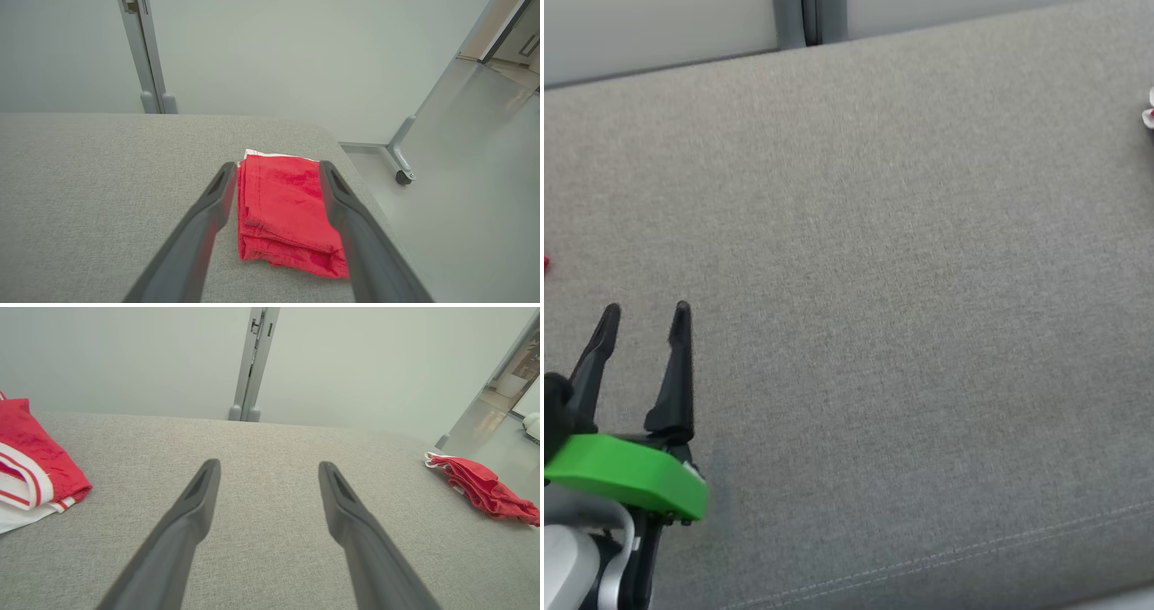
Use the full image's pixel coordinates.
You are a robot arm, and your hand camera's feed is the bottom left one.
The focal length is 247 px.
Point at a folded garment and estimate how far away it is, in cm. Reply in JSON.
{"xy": [484, 488], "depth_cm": 39.7}
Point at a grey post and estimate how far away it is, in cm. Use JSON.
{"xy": [254, 347], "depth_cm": 72.2}
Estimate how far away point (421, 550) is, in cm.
30.3
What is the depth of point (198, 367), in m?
0.706
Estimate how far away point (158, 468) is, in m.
0.303
